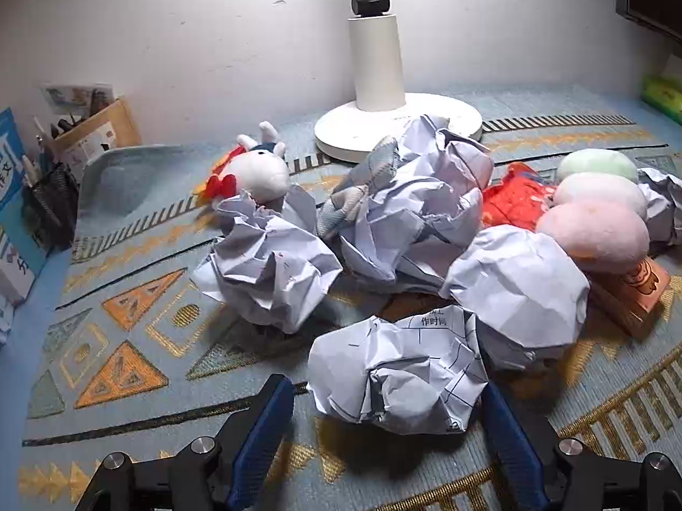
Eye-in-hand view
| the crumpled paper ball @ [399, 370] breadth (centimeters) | 3.7 |
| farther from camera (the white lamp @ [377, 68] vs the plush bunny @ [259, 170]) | white lamp |
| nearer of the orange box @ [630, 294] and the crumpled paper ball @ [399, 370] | crumpled paper ball |
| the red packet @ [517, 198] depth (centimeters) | 16.8 |
